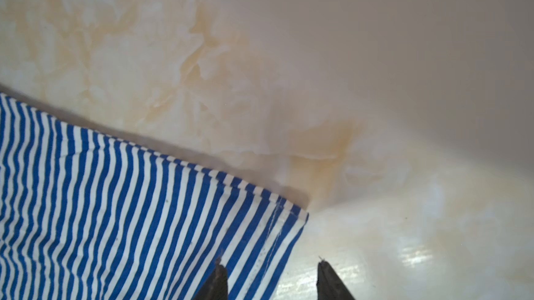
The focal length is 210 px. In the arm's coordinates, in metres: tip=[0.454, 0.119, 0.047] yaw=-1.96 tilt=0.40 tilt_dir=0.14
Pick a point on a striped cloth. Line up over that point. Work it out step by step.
Striped cloth: at (113, 223)
Spot straight below the gripper: (285, 242)
Offset right in the picture ≈ -0.126 m
Offset up in the picture ≈ 0.000 m
Picture right, in the arm's axes = (cos(yaw), sin(yaw)) = (cos(-1.96), sin(-1.96)) = (-0.379, -0.925)
Picture up, in the arm's axes = (-sin(yaw), cos(yaw)) = (0.925, -0.379)
Move = offset right * picture right + offset up * picture up = -0.126 * (-0.379, -0.925) + 0.000 * (0.925, -0.379) = (0.048, 0.117) m
Target = tip + move = (0.454, 0.119) + (0.048, 0.117) = (0.502, 0.236) m
Length of the move = sqrt(0.048^2 + 0.117^2) = 0.126 m
Lined up before the move (within 0.02 m)? 0.126 >= 0.02, so no
